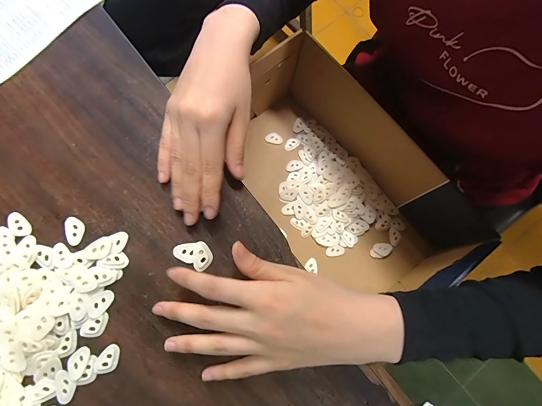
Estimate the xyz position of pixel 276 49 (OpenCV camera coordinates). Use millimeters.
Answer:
(7, -183, 370)

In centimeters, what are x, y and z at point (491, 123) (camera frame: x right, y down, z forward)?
(20.9, -7.5, 29.4)

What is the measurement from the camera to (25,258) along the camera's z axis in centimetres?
27.8

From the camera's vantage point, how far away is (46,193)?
294 millimetres

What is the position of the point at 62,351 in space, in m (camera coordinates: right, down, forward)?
(-0.179, 0.127, 0.267)

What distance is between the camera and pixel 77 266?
10.88 inches

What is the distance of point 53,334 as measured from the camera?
0.874ft

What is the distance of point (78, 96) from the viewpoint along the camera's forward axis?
12.24 inches

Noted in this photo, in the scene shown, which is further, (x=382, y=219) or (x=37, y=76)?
(x=382, y=219)

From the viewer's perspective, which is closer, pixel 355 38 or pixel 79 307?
pixel 79 307

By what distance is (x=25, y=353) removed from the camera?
0.849 feet

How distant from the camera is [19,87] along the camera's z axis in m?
0.313

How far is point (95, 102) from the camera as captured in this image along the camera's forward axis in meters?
0.310

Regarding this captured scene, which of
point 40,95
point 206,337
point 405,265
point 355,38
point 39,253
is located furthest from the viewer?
point 355,38

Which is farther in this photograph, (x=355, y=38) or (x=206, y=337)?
(x=355, y=38)

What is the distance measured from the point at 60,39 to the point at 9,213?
184mm

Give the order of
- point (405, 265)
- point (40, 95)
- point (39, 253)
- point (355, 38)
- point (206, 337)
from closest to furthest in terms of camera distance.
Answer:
point (206, 337), point (39, 253), point (40, 95), point (405, 265), point (355, 38)

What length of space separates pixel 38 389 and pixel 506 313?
38.6 cm

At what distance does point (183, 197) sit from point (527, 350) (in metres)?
0.315

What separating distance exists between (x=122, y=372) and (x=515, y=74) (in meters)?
0.398

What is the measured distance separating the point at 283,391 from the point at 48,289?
8.74 inches

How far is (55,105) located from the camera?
0.309 m

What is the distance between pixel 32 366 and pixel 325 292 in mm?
252
